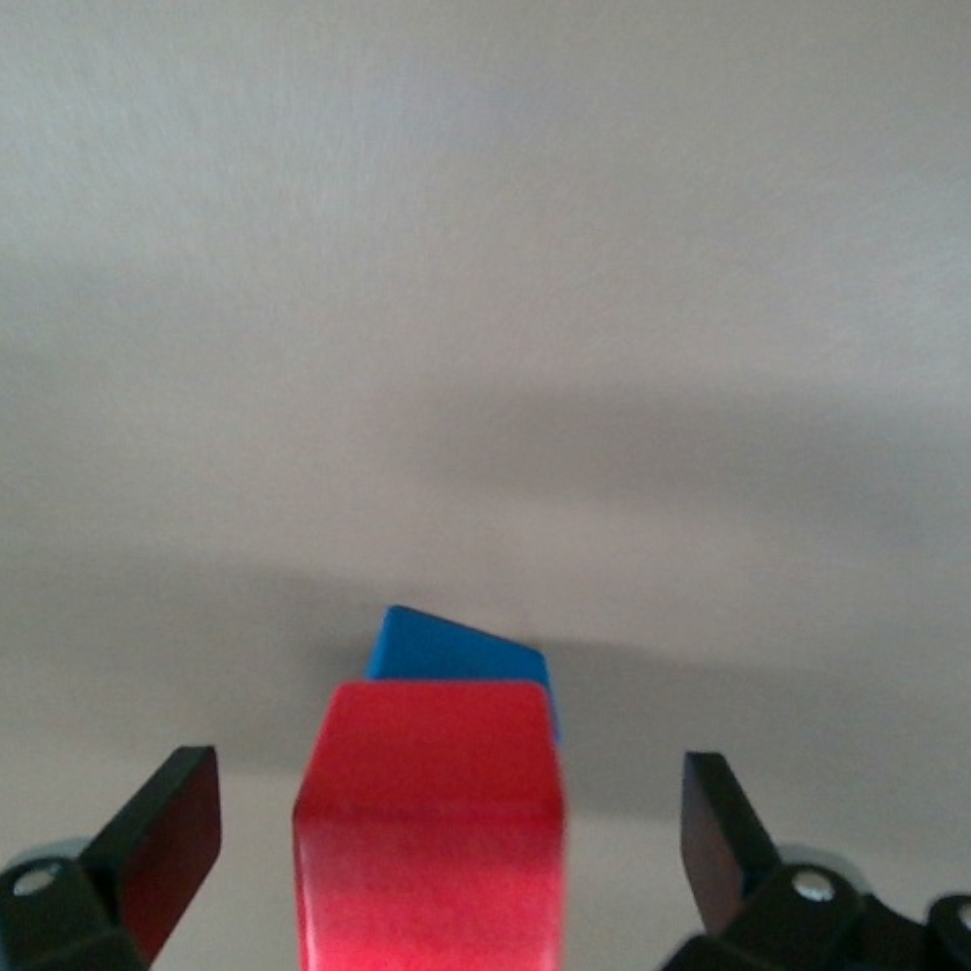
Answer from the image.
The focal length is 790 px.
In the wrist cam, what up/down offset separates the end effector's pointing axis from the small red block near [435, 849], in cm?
down 1.0 cm
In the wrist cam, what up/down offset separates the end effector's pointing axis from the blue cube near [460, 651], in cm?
up 0.4 cm
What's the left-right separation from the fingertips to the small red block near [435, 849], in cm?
left 0.4 cm
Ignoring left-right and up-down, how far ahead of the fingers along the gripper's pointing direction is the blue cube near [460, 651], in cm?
6.5 cm
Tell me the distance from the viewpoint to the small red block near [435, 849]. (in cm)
15.2 cm
